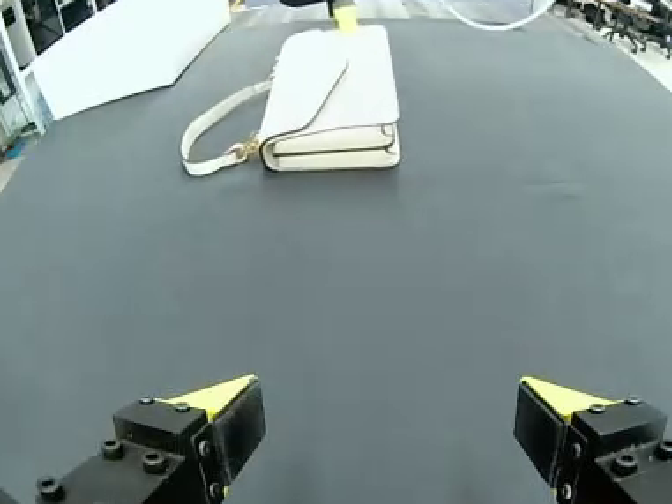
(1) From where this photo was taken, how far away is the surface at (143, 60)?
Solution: 20.5 in
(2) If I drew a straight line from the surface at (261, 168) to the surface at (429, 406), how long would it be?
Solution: 11.4 in
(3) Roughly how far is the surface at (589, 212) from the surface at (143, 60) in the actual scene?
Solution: 27.2 in
